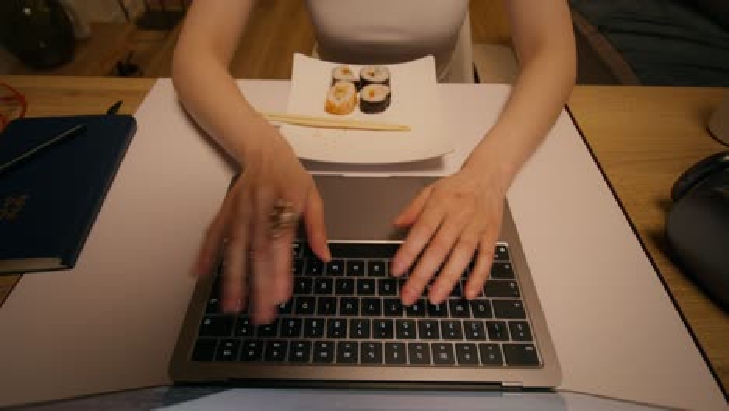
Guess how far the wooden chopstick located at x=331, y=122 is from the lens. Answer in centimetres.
In camera coordinates, the wooden chopstick located at x=331, y=122 has a depth of 62 cm.
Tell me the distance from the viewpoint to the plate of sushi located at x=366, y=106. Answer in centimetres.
The plate of sushi located at x=366, y=106 has a depth from the camera of 64 cm.
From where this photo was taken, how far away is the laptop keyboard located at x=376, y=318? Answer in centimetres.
The laptop keyboard located at x=376, y=318 has a depth from the camera of 43 cm.
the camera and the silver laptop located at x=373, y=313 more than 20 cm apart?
Yes
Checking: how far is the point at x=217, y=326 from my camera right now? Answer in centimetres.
The distance from the camera to the point at x=217, y=326 is 42 cm.
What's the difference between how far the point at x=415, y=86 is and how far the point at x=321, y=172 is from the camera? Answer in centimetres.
Taking the point at x=321, y=172 as the reference, the point at x=415, y=86 is farther away by 10 cm.
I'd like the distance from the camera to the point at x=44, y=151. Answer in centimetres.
The depth of the point at x=44, y=151 is 58 cm.
